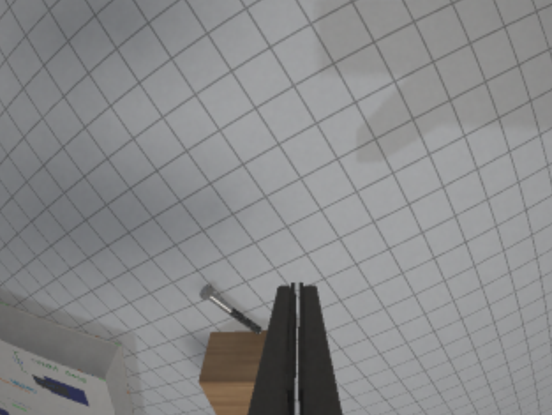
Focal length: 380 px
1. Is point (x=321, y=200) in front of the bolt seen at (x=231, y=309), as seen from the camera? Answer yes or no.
Yes.
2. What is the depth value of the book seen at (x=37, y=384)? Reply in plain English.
About 18.0 cm from the camera.
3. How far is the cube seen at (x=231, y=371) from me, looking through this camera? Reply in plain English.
I'd say 15.5 cm.
